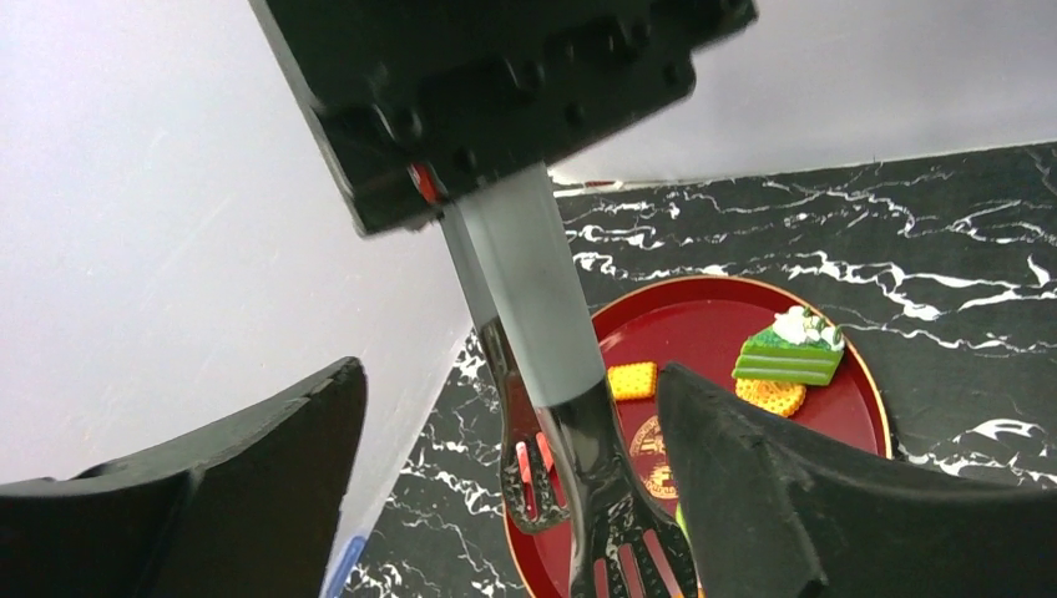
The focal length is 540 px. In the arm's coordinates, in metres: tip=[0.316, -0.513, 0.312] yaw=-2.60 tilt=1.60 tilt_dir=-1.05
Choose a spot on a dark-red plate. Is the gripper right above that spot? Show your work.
Dark-red plate: pixel (684, 320)
Going straight down, the gripper lands at: (804, 589)
Gap right in the picture ~ -0.026 m
Gap up in the picture ~ 0.222 m
Picture right, in the arm's axes = (cos(yaw), sin(yaw)) = (cos(-2.60), sin(-2.60)) = (-0.857, -0.516)
Picture up, in the arm's axes = (-sin(yaw), cos(yaw)) = (0.516, -0.857)
Move = gap right * picture right + gap up * picture up = -0.026 * (-0.857, -0.516) + 0.222 * (0.516, -0.857) = (0.137, -0.177) m
Goal = tip + move = (0.316, -0.513) + (0.137, -0.177) = (0.453, -0.690) m
Distance to move = sqrt(0.137**2 + (-0.177)**2) = 0.224 m
Lined up (within 0.02 m)? 0.224 >= 0.02, so no
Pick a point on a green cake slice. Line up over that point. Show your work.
Green cake slice: pixel (794, 351)
Going straight down, the gripper lands at: (804, 589)
Gap right in the picture ~ 0.051 m
Gap up in the picture ~ 0.128 m
Picture right, in the arm's axes = (cos(yaw), sin(yaw)) = (cos(-2.60), sin(-2.60)) = (-0.857, -0.516)
Picture up, in the arm's axes = (-sin(yaw), cos(yaw)) = (0.516, -0.857)
Move = gap right * picture right + gap up * picture up = 0.051 * (-0.857, -0.516) + 0.128 * (0.516, -0.857) = (0.022, -0.136) m
Goal = tip + move = (0.316, -0.513) + (0.022, -0.136) = (0.338, -0.649) m
Distance to move = sqrt(0.022**2 + (-0.136)**2) = 0.138 m
Lined up already (within 0.02 m)? 0.138 >= 0.02, so no
